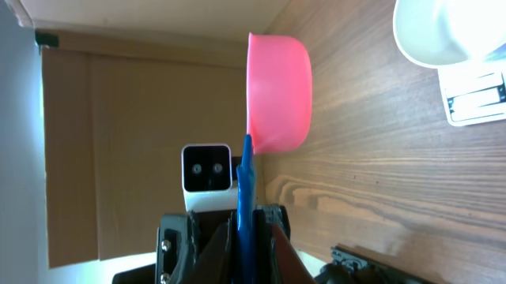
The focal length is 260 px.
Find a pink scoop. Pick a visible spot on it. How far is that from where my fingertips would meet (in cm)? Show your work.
Where the fingertips would meet: pixel (249, 235), depth ≈ 9.5 cm
Pink scoop: pixel (278, 69), depth ≈ 12.6 cm
Forward = object depth − fingertip depth = 12.6 − 9.5 = 3.1 cm
Right of the fingertips ≈ 1.4 cm
Down from the fingertips ≈ -7.0 cm
Total distance = √(forward² + right² + down²) = √(3.1² + 1.4² + (-7.0)²) = 7.8 cm
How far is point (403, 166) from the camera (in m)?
0.478
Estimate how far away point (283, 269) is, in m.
0.062
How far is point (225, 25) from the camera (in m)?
0.925
